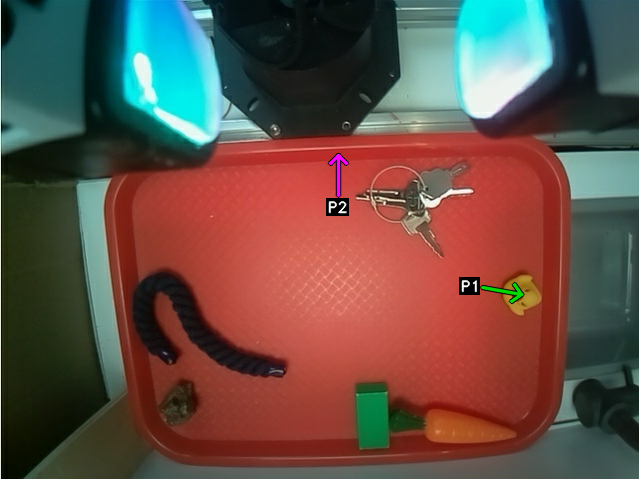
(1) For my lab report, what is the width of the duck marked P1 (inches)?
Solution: roughly 1.2 in
